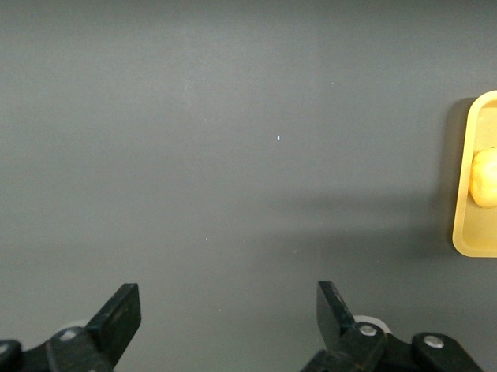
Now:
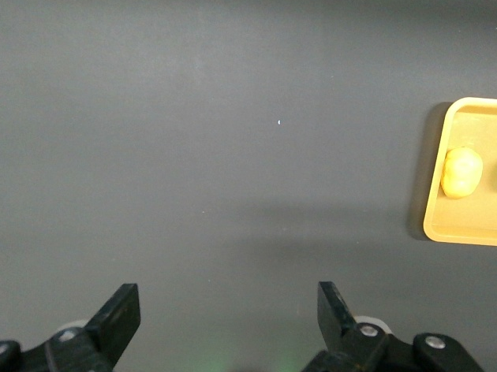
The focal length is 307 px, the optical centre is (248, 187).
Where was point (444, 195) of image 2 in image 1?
[474, 204]
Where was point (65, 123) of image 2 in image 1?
[60, 158]
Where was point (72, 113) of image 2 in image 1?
[65, 147]
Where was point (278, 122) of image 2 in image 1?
[278, 138]
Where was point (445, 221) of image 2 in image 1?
[478, 232]
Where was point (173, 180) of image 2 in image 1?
[173, 208]
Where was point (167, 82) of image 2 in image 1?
[157, 107]
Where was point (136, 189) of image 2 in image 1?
[136, 220]
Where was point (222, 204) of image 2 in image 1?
[226, 229]
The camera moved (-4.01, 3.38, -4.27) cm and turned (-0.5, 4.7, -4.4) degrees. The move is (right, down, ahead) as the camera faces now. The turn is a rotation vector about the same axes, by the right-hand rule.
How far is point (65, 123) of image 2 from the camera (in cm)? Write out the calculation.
In image 1: (60, 158)
Lens distortion: small
Corrected for the turn = (60, 158) rotated by (0.5, -4.7, 4.4) degrees = (26, 137)
Parallax in x = 26 - 65 = -39 px
Pixels from centre = 26 - 248 = -222 px
Depth = (focal length · move right - pixels from centre · move ahead) / parallax = (307 · (-4.01) - (-222) · (-4.27)) / (-39) = (-1231.07 - 947.94) / (-39) = -2179.01 / (-39) = 55.9 cm
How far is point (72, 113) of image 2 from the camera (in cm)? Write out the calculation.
In image 1: (65, 147)
Lens distortion: small
Corrected for the turn = (65, 147) rotated by (0.5, -4.7, 4.4) degrees = (33, 126)
Parallax in x = 33 - 72 = -39 px
Pixels from centre = 33 - 248 = -215 px
Depth = (focal length · move right - pixels from centre · move ahead) / parallax = (307 · (-4.01) - (-215) · (-4.27)) / (-39) = (-1231.07 - 918.05) / (-39) = -2149.12 / (-39) = 55.1 cm
